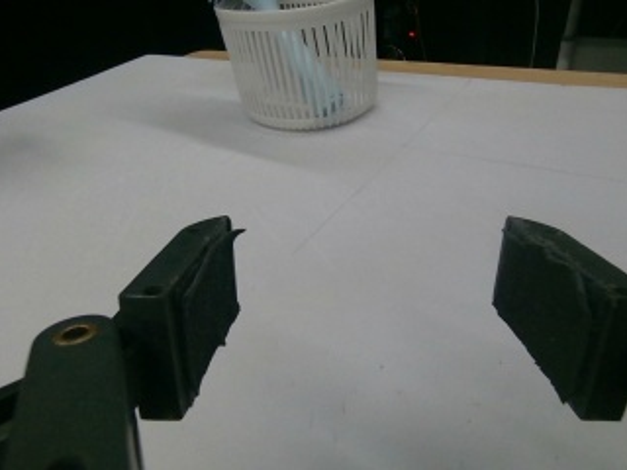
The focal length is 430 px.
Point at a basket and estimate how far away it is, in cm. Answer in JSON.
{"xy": [300, 46], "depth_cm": 30.2}
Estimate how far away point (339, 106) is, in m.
0.34
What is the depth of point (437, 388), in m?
0.16
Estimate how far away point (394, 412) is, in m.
0.15
